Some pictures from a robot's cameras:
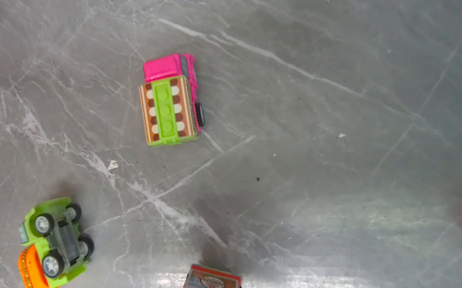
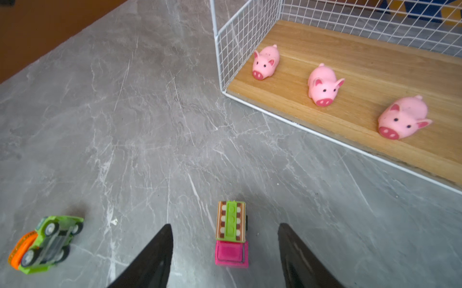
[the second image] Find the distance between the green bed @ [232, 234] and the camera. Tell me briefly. 132mm.
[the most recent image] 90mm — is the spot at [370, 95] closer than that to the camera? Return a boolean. false
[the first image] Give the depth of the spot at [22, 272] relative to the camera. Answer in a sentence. It's 129mm away.
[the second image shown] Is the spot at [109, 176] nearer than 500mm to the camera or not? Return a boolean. true
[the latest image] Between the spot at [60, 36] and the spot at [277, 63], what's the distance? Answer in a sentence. I'd say 500mm.
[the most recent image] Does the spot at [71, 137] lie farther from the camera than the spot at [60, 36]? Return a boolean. false
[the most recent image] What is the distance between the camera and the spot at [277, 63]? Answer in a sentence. The camera is 232mm from the spot at [277, 63].
